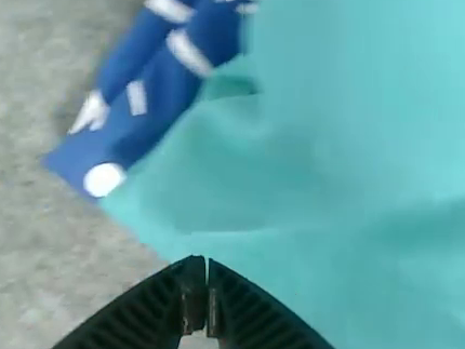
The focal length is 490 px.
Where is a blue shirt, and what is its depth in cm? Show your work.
Location: (194, 28)
Edges: (131, 28), (206, 77)
Apparent size = √((206 − 131)² + (77 − 28)²) = 90 px
Physical size ≈ 2.6 cm
Depth = focal length × physical size ÷ apparent size = 490 × 2.6 ÷ 90 = 14.2 cm
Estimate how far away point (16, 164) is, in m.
0.168
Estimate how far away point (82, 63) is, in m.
0.154
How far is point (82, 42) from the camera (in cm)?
15.2
